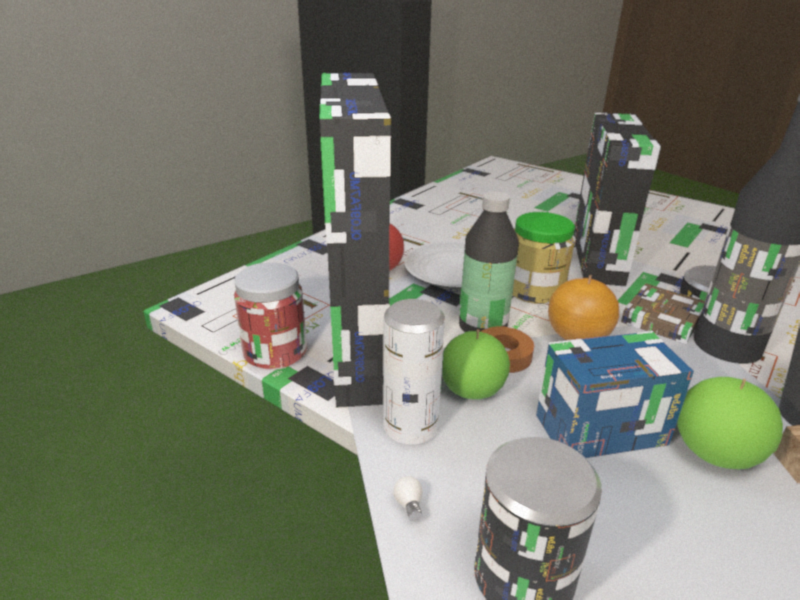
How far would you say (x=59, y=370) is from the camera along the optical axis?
202.2 centimetres

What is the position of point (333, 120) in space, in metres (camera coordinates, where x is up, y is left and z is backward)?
(0.139, 0.051, -0.449)

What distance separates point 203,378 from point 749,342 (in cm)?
172.7

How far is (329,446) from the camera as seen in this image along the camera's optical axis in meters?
1.726

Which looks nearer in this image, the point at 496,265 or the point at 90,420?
the point at 496,265

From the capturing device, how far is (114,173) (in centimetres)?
253.0

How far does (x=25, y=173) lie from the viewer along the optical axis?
2.336 metres

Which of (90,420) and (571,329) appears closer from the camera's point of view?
(571,329)

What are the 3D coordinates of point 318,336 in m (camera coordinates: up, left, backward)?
(-0.044, 0.099, -0.708)

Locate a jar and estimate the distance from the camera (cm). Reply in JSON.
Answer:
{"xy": [270, 315], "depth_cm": 60.8}

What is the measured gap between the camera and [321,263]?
0.877 m

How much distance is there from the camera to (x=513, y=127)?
12.588ft

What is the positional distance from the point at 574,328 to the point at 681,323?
0.488 ft

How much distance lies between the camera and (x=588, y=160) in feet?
2.934

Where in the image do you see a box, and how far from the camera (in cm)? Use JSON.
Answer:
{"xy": [613, 196], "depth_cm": 76.6}

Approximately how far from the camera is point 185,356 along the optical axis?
2.103m

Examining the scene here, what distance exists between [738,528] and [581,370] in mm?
175

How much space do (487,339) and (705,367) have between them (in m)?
0.272

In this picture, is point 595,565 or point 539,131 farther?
point 539,131
